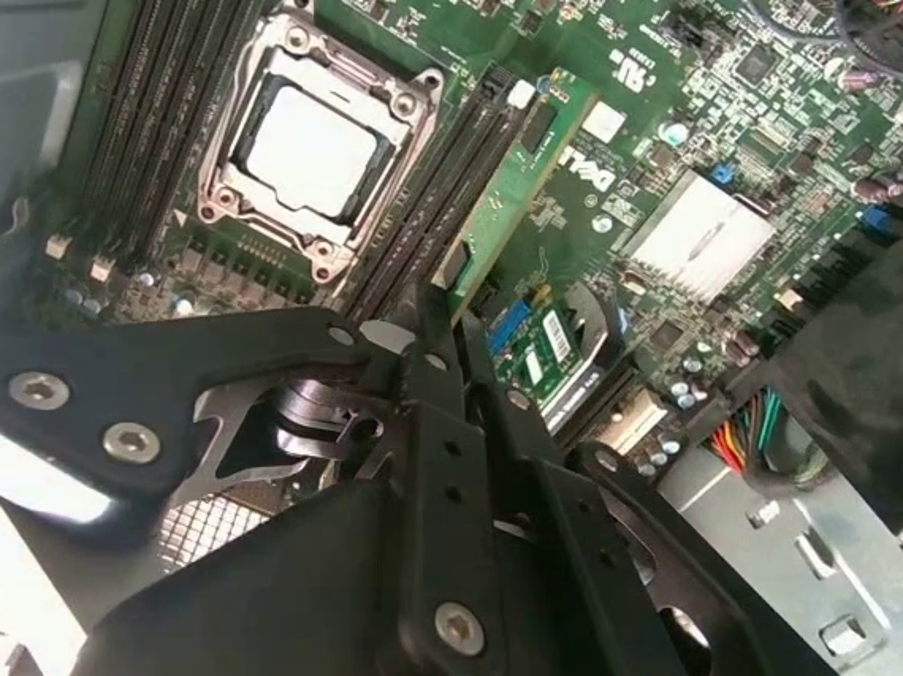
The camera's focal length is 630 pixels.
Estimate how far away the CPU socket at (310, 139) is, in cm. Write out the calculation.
Actual size: about 8.2 cm
Endpoints: (257, 230), (360, 55)
Apparent size = sqrt((360 - 257)^2 + (230 - 55)^2) = 203 px
Depth = focal length * actual size / apparent size = 630 * 8.2 / 203 = 25.4 cm
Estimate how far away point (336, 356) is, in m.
0.113
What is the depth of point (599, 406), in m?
0.306
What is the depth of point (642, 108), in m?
0.245
